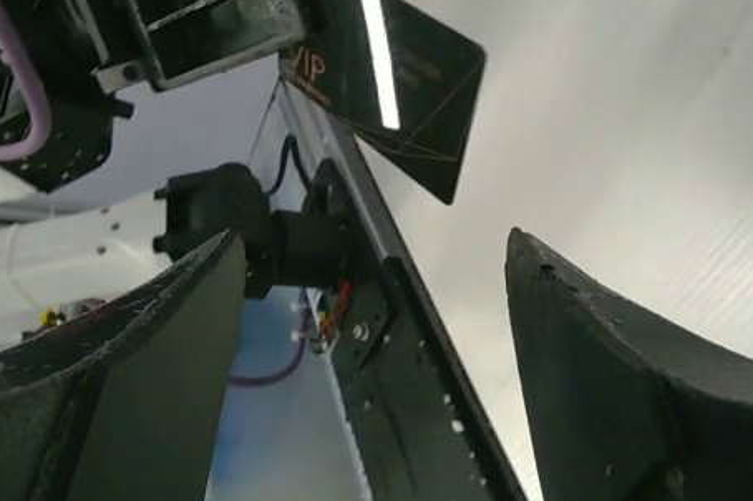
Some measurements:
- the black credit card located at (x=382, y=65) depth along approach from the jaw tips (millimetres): 60
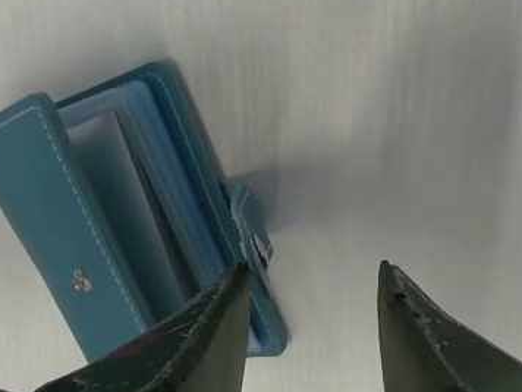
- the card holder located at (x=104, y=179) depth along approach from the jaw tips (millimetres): 27
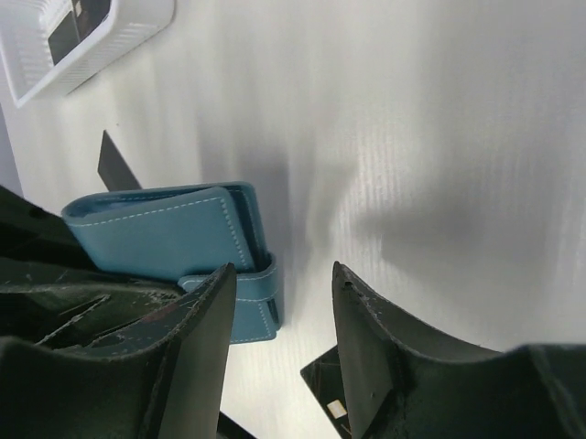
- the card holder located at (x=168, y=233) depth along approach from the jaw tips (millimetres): 12
